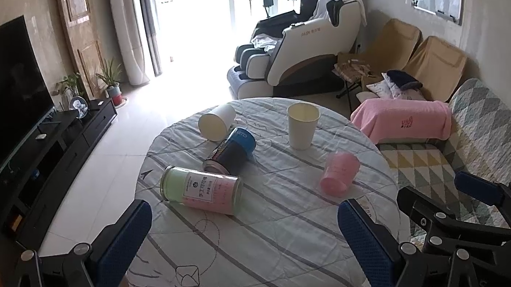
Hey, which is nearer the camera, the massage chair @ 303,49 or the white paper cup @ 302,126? white paper cup
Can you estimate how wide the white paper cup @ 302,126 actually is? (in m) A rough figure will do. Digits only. 0.06
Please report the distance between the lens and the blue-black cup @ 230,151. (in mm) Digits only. 419
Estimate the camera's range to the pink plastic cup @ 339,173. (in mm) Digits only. 367
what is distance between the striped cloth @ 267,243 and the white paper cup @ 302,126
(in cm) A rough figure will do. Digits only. 24
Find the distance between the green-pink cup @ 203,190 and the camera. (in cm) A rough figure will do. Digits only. 35
